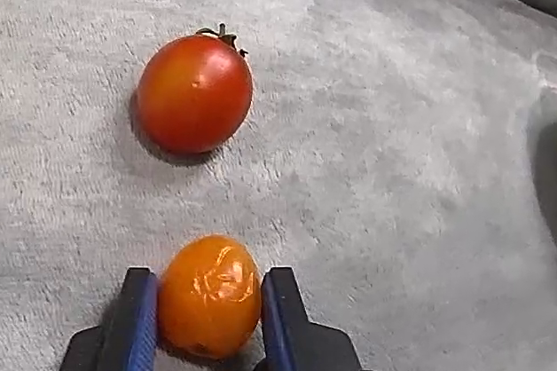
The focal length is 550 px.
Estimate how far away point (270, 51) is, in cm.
19.5
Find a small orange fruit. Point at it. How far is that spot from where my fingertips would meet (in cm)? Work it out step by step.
Where the fingertips would meet: pixel (209, 286), depth ≈ 13.1 cm
Small orange fruit: pixel (208, 298), depth ≈ 11.5 cm
Forward = object depth - fingertip depth = 11.5 - 13.1 = -1.6 cm
Right of the fingertips ≈ 0.0 cm
Down from the fingertips ≈ -0.1 cm
Total distance = √(forward² + right² + down²) = √((-1.6)² + 0.0² + (-0.1)²) = 1.6 cm
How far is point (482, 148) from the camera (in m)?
0.212
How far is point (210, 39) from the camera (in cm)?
15.0
